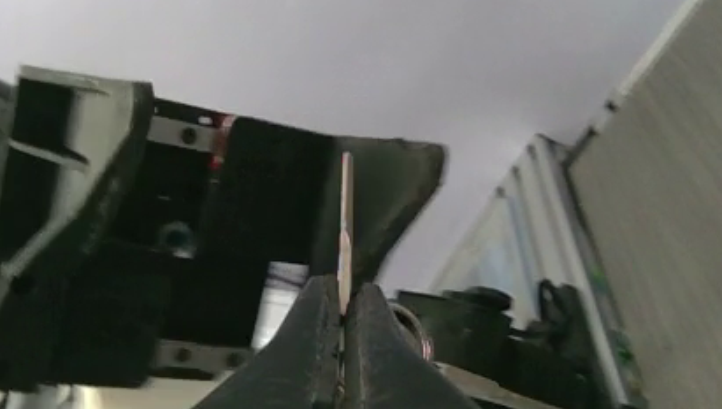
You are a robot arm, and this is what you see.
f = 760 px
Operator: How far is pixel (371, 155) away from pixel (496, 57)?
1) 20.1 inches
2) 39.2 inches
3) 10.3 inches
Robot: 1
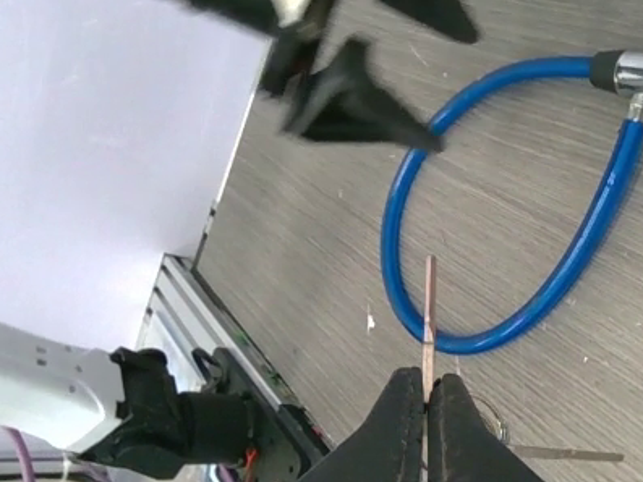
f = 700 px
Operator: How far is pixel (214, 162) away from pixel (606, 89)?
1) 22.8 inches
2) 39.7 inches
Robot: 1
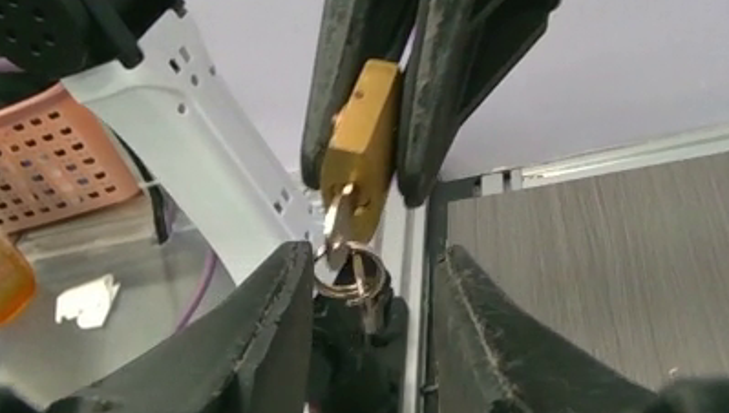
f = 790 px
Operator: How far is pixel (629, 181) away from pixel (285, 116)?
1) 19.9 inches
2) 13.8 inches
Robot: 2
